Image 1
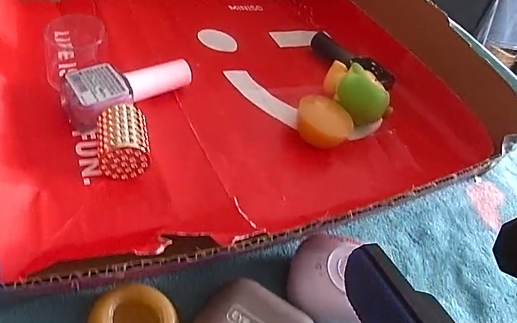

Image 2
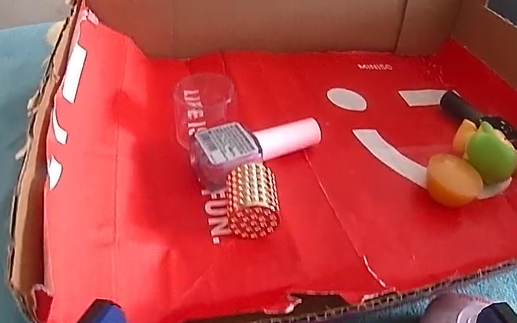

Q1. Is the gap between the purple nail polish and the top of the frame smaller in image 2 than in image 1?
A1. no

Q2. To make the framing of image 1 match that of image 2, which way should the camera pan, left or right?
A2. left

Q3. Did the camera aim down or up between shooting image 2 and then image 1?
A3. down

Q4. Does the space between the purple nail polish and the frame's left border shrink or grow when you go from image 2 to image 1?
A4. shrink

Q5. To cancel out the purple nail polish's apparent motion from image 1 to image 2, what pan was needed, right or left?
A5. right

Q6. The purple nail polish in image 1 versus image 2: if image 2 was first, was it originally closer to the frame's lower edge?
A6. yes

